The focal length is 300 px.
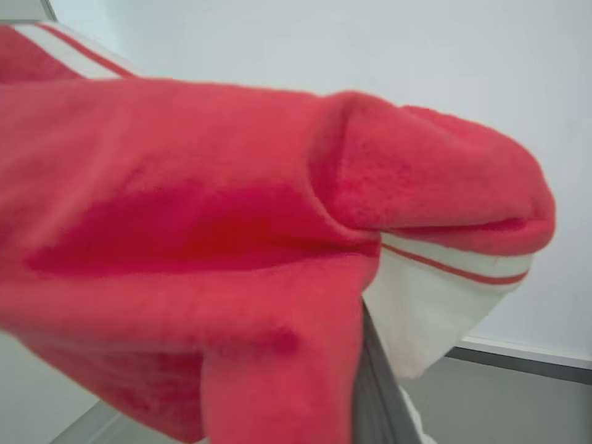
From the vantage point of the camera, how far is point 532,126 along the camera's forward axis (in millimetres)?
399

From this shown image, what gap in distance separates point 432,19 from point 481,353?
653mm

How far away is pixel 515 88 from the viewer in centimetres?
39.4

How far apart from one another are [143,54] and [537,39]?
0.86 metres

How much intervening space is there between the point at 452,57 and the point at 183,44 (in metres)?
0.58

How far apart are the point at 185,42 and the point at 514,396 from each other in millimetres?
1013

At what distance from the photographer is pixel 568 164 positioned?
0.39 meters

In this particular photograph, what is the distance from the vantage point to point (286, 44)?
0.58 m

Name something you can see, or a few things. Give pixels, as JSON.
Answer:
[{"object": "white cuff", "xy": [429, 295]}]

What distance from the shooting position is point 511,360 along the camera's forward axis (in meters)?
0.56

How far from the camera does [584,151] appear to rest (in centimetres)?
37.2

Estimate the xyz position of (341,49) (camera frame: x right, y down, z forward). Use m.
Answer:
(0.077, -0.292, 0.520)

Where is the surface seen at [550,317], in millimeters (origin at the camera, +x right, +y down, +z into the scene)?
(475, 177, 490)

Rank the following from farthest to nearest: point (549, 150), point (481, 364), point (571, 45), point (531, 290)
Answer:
point (481, 364) → point (531, 290) → point (549, 150) → point (571, 45)

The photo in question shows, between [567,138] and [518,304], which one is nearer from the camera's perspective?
[567,138]

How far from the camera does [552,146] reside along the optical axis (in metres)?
0.39

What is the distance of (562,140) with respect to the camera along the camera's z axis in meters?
0.38

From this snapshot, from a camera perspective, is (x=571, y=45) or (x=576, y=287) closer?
(x=571, y=45)
